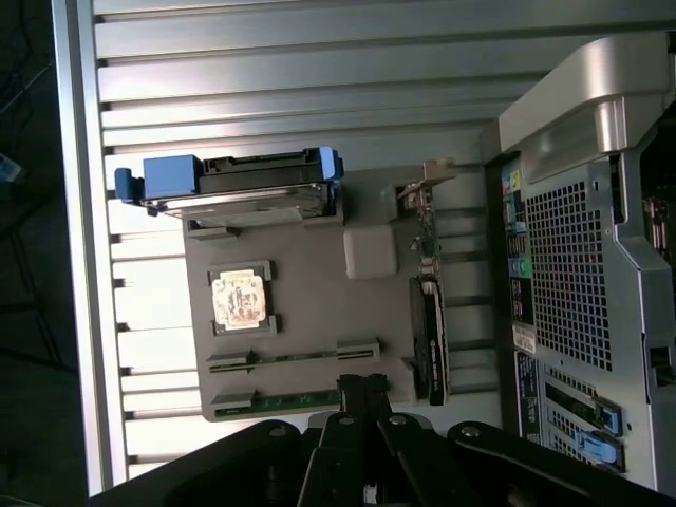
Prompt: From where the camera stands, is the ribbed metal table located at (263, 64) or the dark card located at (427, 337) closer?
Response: Pretty sure it's the dark card.

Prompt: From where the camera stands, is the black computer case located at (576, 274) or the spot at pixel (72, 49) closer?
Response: Pretty sure it's the black computer case located at (576, 274).

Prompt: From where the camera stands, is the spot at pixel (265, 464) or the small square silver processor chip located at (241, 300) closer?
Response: Pretty sure it's the spot at pixel (265, 464).

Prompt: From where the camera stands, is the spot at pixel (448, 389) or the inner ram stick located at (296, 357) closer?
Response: Pretty sure it's the spot at pixel (448, 389).

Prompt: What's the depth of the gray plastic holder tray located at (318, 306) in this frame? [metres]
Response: 0.364 m or so.

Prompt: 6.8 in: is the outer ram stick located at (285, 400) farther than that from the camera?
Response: yes

